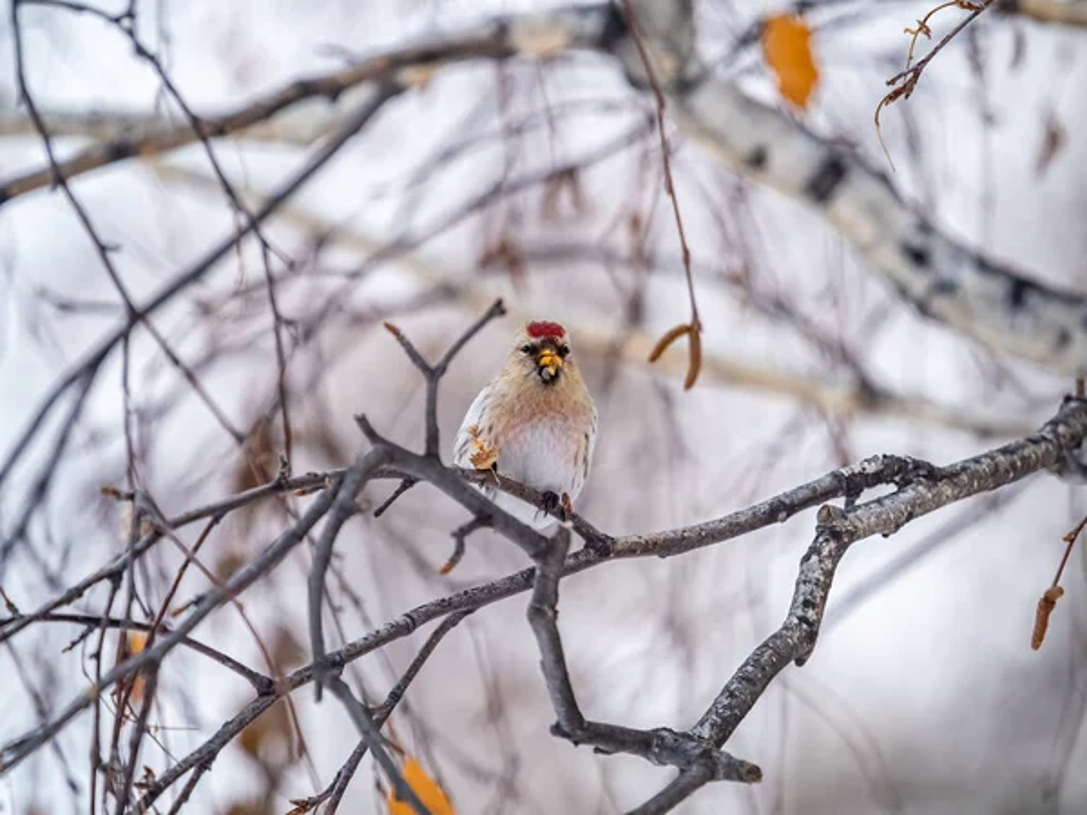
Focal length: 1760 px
What's the redpoll bird at x=533, y=424's width in cm? Tell me briefly.
Answer:
Approximately 6.0 cm.
How long is the orange leaf at x=790, y=57 in reality in cm? Answer in a sentence.
Answer:
I'd say 4.3 cm.
